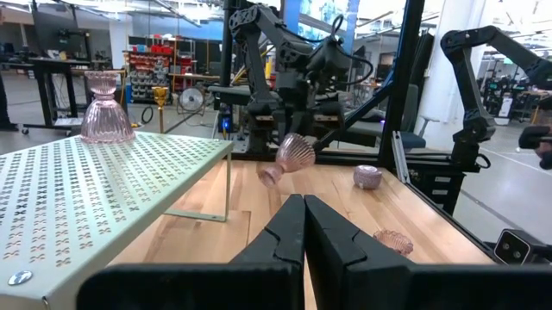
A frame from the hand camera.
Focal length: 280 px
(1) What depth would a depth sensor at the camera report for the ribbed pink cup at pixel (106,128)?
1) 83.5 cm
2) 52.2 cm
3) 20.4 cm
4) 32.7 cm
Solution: 4) 32.7 cm
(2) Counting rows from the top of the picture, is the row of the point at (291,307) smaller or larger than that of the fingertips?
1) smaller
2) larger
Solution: 2) larger
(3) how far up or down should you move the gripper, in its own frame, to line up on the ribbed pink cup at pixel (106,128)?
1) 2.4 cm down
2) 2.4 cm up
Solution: 1) 2.4 cm down
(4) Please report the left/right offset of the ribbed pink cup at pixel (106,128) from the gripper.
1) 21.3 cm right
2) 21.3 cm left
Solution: 2) 21.3 cm left
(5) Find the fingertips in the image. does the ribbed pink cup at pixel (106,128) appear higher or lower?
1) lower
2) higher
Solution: 2) higher
